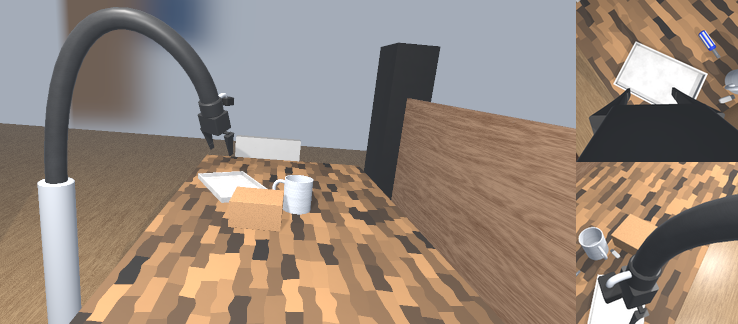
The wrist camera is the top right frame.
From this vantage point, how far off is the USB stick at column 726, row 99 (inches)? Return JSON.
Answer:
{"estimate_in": 10.6}
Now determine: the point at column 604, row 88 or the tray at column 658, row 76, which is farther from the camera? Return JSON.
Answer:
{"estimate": "point at column 604, row 88"}
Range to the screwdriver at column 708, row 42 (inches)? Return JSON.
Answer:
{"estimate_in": 10.6}
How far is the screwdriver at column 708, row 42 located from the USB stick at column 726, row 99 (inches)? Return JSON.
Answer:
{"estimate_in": 7.2}
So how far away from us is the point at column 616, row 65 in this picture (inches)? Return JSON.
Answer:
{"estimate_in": 10.0}
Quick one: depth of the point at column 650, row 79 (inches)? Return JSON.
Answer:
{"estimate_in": 10.2}
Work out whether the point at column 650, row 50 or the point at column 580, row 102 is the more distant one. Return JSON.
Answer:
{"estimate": "point at column 580, row 102"}
